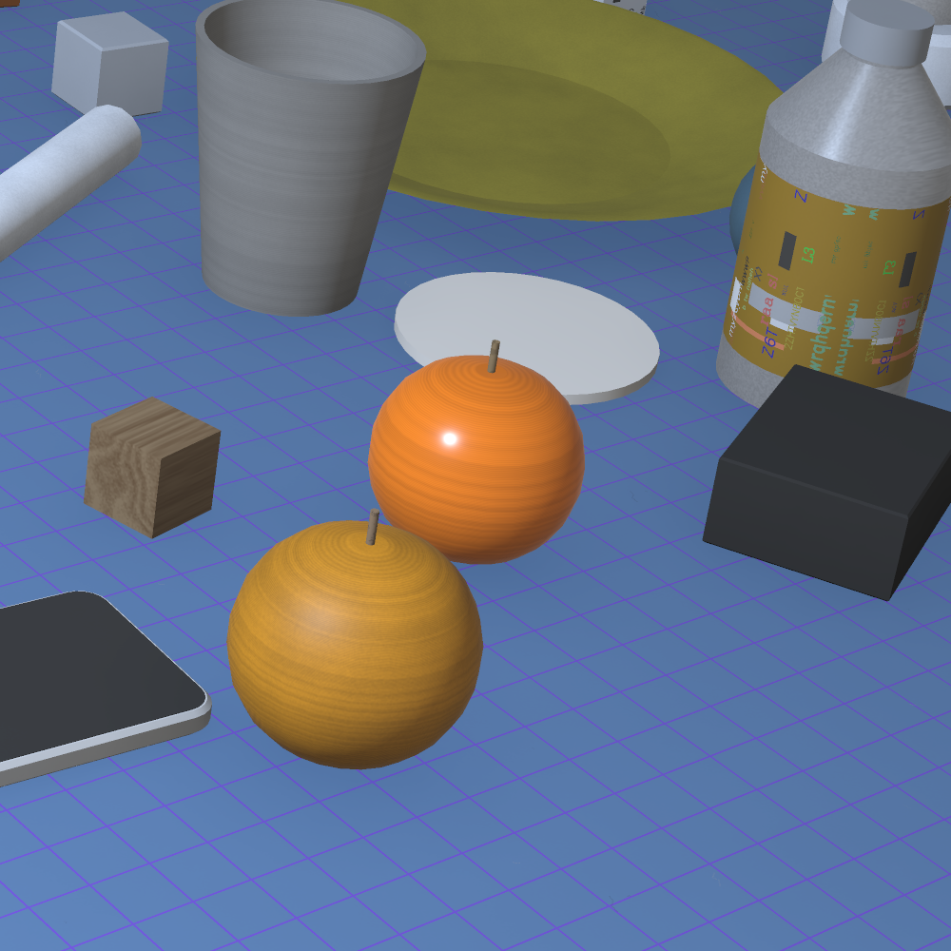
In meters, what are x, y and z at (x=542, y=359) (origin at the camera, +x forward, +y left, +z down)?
(1.146, -0.023, -0.041)

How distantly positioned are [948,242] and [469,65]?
22.2 cm

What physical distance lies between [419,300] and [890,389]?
171 millimetres

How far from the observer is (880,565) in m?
1.034

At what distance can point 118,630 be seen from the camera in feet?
3.092

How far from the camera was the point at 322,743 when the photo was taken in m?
0.885

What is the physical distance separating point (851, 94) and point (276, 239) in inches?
8.03

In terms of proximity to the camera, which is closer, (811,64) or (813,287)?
(813,287)

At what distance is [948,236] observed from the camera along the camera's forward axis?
130.5 centimetres

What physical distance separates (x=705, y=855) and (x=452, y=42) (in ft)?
1.880

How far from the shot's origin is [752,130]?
133.1 cm

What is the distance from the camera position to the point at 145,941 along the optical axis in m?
0.830

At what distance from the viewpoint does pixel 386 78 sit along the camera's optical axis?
3.649 ft

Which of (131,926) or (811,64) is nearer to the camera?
(131,926)

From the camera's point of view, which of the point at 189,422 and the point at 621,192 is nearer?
the point at 189,422

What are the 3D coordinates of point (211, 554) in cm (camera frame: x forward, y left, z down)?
(100.3, 8.1, 2.4)

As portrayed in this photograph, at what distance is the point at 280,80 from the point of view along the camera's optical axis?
1.101 metres
